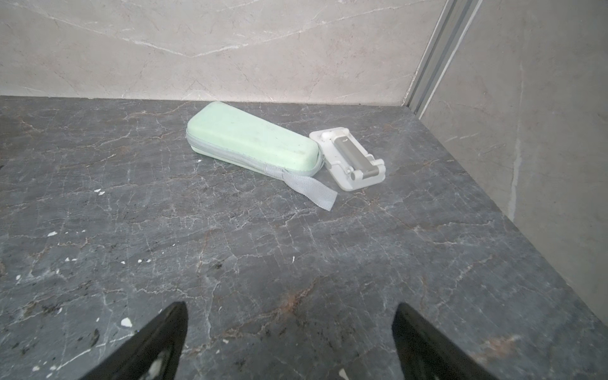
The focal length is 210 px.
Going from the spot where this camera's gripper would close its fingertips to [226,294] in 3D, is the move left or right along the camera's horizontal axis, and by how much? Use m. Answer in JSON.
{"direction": "left", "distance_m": 0.053}

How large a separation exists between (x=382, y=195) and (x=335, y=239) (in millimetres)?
86

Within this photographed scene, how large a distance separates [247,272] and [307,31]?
1.231 ft

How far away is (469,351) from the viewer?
15.8cm

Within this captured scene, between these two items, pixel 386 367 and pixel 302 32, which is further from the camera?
pixel 302 32

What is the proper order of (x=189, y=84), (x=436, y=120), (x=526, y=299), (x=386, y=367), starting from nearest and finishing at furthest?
(x=386, y=367) → (x=526, y=299) → (x=189, y=84) → (x=436, y=120)

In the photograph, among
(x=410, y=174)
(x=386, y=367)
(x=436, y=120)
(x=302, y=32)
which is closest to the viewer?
(x=386, y=367)

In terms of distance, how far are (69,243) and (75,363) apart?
10.0 cm

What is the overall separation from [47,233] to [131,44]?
308mm

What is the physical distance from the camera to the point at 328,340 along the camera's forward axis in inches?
6.19

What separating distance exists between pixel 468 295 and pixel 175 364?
224 mm

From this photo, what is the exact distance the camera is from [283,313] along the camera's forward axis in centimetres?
16.7

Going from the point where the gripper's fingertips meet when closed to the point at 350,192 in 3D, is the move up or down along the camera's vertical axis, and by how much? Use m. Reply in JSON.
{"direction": "up", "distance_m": 0.046}

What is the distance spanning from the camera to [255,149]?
0.25m

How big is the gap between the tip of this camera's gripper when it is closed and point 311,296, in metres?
0.09

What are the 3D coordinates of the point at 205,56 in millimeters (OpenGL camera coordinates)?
(-153, 217, -373)

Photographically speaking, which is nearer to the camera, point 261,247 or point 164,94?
point 261,247

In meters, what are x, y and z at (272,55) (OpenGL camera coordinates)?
(-0.038, 0.225, -0.383)

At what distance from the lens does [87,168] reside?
0.25 meters

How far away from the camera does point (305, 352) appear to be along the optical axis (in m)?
0.15

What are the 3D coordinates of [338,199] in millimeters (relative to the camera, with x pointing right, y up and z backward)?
(52, -12, -246)

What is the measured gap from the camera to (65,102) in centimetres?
34.6

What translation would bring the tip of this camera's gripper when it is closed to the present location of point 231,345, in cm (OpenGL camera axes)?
(-4.2, -5.4, -5.7)

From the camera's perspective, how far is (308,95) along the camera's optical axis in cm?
43.3

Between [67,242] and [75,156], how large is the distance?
0.13 m

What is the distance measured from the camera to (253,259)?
0.19m
